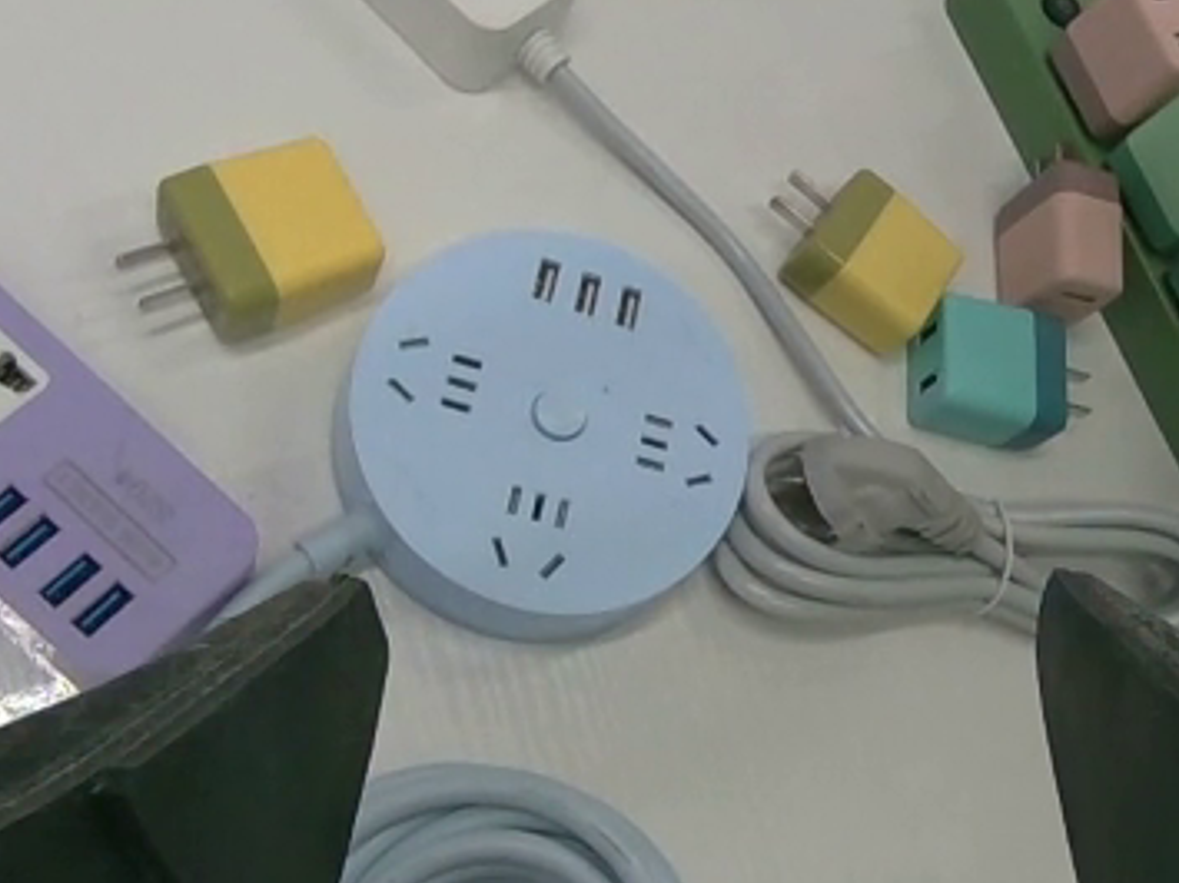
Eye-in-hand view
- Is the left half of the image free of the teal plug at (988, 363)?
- Yes
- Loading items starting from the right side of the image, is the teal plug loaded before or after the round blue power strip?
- Before
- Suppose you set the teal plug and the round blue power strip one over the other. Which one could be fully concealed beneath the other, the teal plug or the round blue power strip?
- The teal plug
